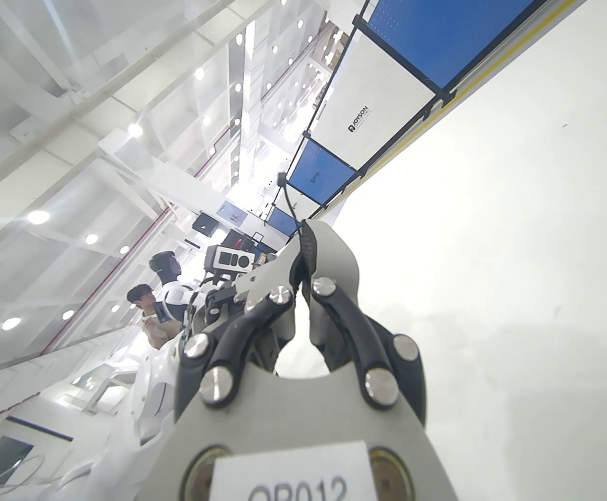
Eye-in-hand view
Operator: Going by depth from the camera, is the spot at [538, 243] the nearer one relative to the spot at [264, 27]? Yes or no?
Robot: Yes.
Operator: Going by depth from the camera, is the spot at [82, 120] the nearer one relative to the spot at [74, 397]? Yes or no?
Robot: Yes.
Operator: Going by depth from the camera, is the spot at [454, 474] the nearer one relative to the spot at [225, 208]? Yes or no?
Robot: Yes.
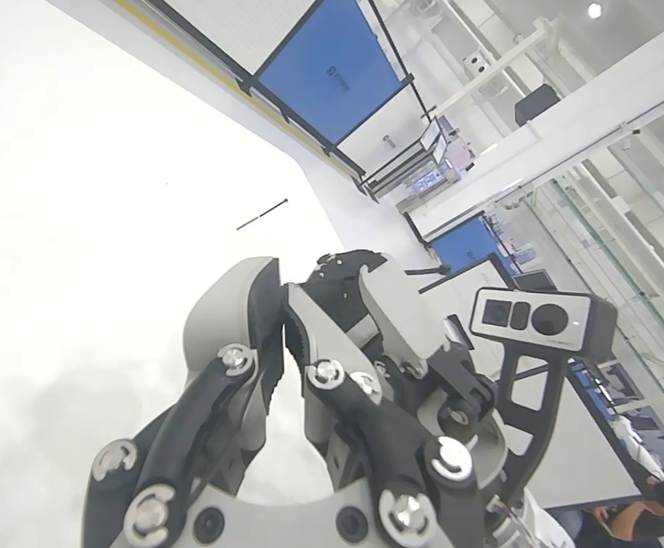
Operator: Going by depth from the camera, is the spot at [171, 212] the nearer one relative to the spot at [414, 202]? Yes or no?
Robot: Yes.
Operator: Going by depth from the camera, is the spot at [229, 99] the nearer one relative to the spot at [414, 408]? Yes or no?
Robot: No.
Operator: Going by depth from the camera, is the spot at [523, 307] the nearer one relative to the spot at [456, 397]? Yes or no?
Robot: No.
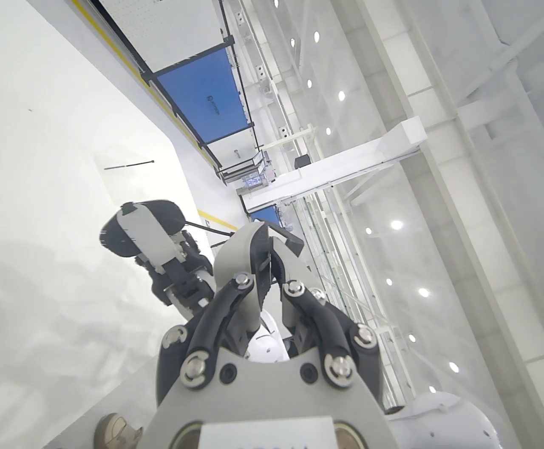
Operator: Going by depth from the camera, is the spot at [109, 175] the nearer one relative to the spot at [435, 177]? Yes or no?
Robot: Yes.
Operator: Going by depth from the camera, is the spot at [161, 8] the nearer one relative to the spot at [273, 204]? Yes or no?
Robot: Yes.
Operator: Going by depth from the camera, is the spot at [171, 40] the nearer one relative to the spot at [425, 268]? Yes or no?
Robot: Yes.
